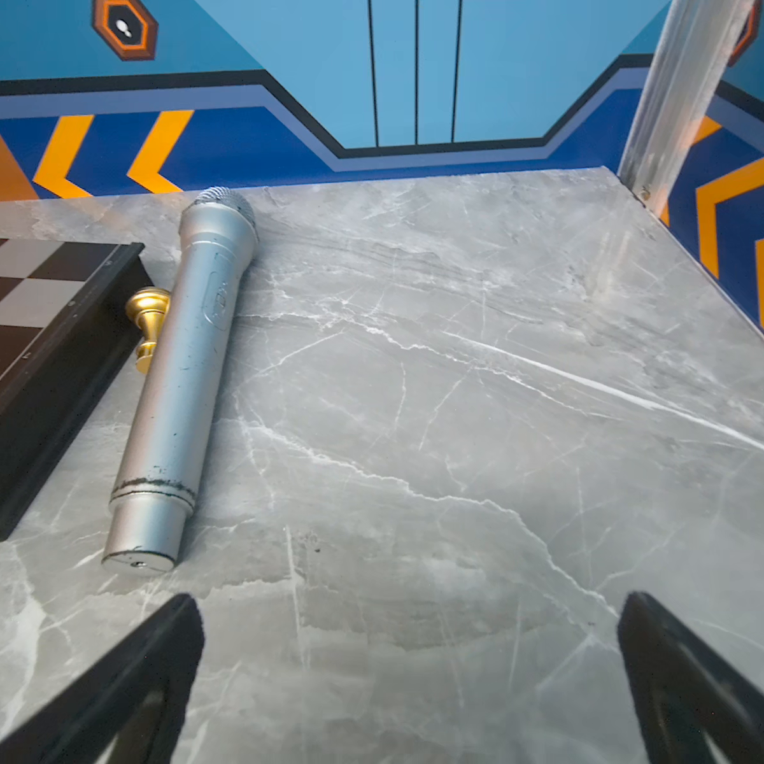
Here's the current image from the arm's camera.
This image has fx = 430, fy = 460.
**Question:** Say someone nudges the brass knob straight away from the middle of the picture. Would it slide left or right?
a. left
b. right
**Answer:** a

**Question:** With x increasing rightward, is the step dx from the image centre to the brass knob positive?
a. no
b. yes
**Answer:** a

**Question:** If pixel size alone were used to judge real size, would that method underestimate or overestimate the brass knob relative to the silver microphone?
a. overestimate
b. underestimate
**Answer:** b

